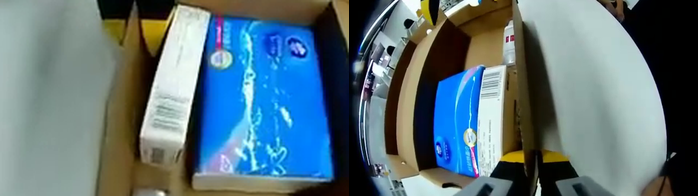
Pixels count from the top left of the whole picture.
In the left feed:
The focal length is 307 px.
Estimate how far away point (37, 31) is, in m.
0.288
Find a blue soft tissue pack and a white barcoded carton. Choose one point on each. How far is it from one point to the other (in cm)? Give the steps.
Blue soft tissue pack: at (264, 100), depth ~ 21.7 cm
White barcoded carton: at (173, 86), depth ~ 20.4 cm
Difference in the image plane ~ 6.3 cm
Depth difference = 21.7 - 20.4 = 1.3 cm
Straight-line distance = sqrt(difference in the image plane**2 + depth difference**2) = sqrt(6.3**2 + 1.3**2) = 6.4 cm
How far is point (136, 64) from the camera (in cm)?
20.8
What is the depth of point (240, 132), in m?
0.205
